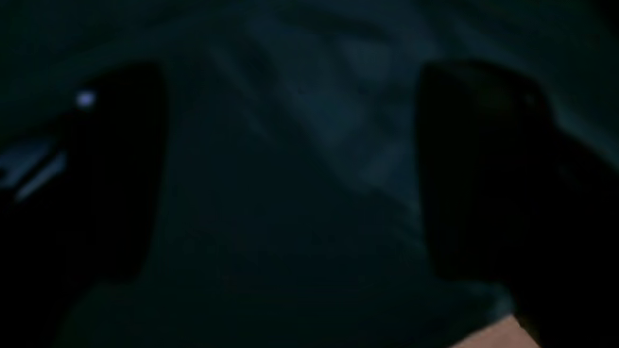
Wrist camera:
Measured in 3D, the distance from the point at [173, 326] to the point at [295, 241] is 2.3 in.
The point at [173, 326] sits 8.0 in from the camera.
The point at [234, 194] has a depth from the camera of 8.5 in.
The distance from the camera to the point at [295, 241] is 8.4 in.
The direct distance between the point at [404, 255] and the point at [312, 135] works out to 2.5 in.
